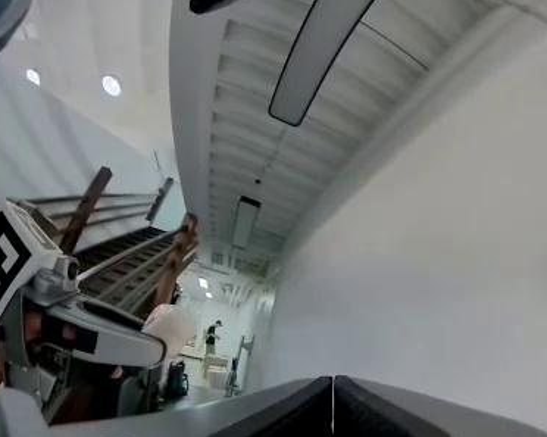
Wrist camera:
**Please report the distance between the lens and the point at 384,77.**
That's 3.7 ft.

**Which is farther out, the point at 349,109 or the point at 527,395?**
The point at 349,109 is deeper.

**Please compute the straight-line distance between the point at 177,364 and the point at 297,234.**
9.0 ft or so.

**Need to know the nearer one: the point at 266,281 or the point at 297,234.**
It's the point at 297,234.

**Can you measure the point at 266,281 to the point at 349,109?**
9.8 ft or so.

